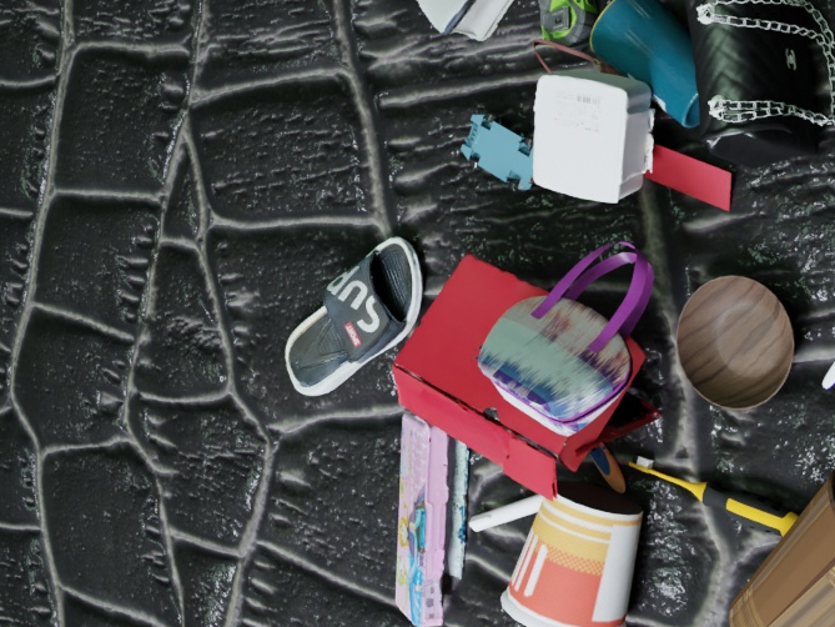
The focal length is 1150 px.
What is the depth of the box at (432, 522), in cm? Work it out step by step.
Opposite edges: (434, 426), (428, 626)
Real size ≈ 22.5 cm
Size in the image = √((434 − 428)² + (626 − 426)²) = 200 px
Distance from the camera = focal length × real size / size in the image = 1150 × 22.5 / 200 = 129.4 cm
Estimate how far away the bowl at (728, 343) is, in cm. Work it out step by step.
Opposite edges: (735, 275), (735, 410)
Real size ≈ 12.1 cm
Size in the image = 410 − 275 = 135 px
Distance from the camera = focal length × real size / size in the image = 1150 × 12.1 / 135 = 103.1 cm
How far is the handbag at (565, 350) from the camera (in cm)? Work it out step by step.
Opposite edges: (500, 396), (652, 271)
Real size ≈ 17.0 cm
Size in the image = √((652 − 500)² + (396 − 271)²) = 197 px
Distance from the camera = focal length × real size / size in the image = 1150 × 17.0 / 197 = 99.2 cm
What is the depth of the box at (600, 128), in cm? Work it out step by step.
Opposite edges: (594, 71), (594, 202)
Real size ≈ 12.0 cm
Size in the image = 202 − 71 = 131 px
Distance from the camera = focal length × real size / size in the image = 1150 × 12.0 / 131 = 105.3 cm
